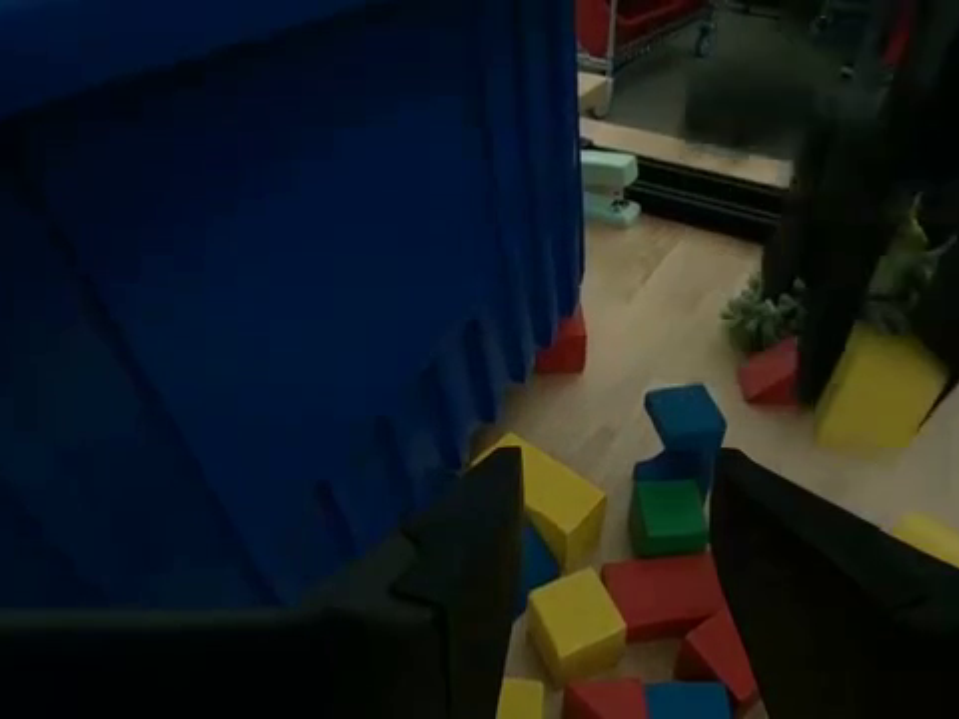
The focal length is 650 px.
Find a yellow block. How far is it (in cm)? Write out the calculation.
Position in the image: (572, 618)
Endpoints: (537, 645), (616, 608)
Apparent size = sqrt((616 - 537)^2 + (645 - 608)^2) = 87 px
Physical size: about 3.4 cm
Depth = focal length * physical size / apparent size = 650 * 3.4 / 87 = 25.4 cm
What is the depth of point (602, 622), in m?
0.249
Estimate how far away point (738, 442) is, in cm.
36.6
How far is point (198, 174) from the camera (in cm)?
13.7
